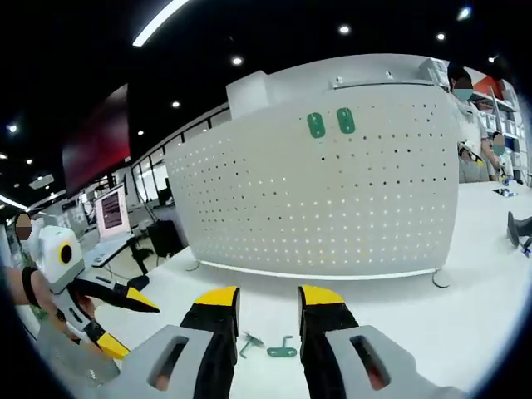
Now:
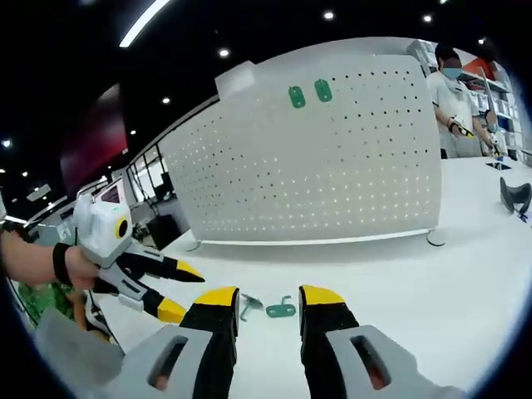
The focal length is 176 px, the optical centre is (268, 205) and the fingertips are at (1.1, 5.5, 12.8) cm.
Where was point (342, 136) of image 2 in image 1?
[361, 173]
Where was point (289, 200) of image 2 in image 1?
[295, 224]
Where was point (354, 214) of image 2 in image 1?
[363, 251]
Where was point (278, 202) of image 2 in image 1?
[282, 225]
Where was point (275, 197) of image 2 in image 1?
[280, 219]
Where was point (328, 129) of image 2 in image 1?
[346, 163]
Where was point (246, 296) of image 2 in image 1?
[247, 333]
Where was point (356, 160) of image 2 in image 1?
[372, 199]
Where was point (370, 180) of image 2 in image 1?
[384, 219]
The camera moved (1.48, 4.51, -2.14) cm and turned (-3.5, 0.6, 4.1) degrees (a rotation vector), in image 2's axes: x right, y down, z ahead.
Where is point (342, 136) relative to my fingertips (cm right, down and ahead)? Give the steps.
Same point in image 1: (361, 173)
Lens distortion: too large to triangulate
Depth by eye ~ 28.1 cm
Right of the camera ~ 13.4 cm
Down from the camera ~ -12.4 cm
From the fingertips = (right, down, depth) - fingertips = (13.4, -12.4, 28.1) - (1.1, 5.5, 12.8) = (12.3, -17.9, 15.3) cm
Would closing now pinch that exact spot? no
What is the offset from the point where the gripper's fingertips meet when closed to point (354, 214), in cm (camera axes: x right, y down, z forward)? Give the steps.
Same point in image 1: (363, 251)
Lens distortion: too large to triangulate
Depth by eye ~ 32.9 cm
Right of the camera ~ 17.5 cm
Down from the camera ~ 1.8 cm
From the fingertips = (right, down, depth) - fingertips = (17.5, 1.8, 32.9) - (1.1, 5.5, 12.8) = (16.4, -3.7, 20.1) cm
Would closing now pinch that exact spot? no
